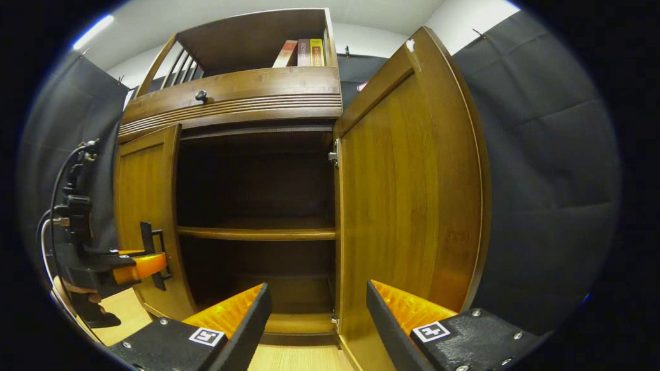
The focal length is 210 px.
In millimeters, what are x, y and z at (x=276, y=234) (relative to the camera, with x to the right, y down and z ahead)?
(-97, 102, 354)

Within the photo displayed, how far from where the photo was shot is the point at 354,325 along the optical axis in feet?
0.859

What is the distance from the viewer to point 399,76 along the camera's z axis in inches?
5.59

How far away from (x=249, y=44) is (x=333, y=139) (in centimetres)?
70.5

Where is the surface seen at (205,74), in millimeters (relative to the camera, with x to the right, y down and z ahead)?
(-609, -651, 743)

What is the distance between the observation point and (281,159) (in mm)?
747

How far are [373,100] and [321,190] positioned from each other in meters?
0.572

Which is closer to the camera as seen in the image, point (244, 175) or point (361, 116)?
point (361, 116)

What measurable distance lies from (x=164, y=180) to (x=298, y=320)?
475 mm

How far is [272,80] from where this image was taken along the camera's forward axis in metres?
0.361

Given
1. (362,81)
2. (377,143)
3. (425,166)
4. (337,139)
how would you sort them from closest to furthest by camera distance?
(425,166), (377,143), (337,139), (362,81)

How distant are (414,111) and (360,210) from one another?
0.167m

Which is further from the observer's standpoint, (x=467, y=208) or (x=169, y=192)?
(x=169, y=192)

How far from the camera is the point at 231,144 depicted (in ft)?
1.474

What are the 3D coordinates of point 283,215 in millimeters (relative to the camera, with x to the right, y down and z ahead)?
(-169, 123, 724)

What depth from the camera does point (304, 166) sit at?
75.6 centimetres

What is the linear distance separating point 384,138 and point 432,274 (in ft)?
0.475

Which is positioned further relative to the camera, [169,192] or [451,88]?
[169,192]

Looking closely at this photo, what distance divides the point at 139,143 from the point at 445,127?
46.9cm

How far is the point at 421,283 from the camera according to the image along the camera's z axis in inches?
4.93

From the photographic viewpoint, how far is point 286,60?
0.533 metres

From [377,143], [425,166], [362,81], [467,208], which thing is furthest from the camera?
[362,81]

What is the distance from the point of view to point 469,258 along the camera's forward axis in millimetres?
86
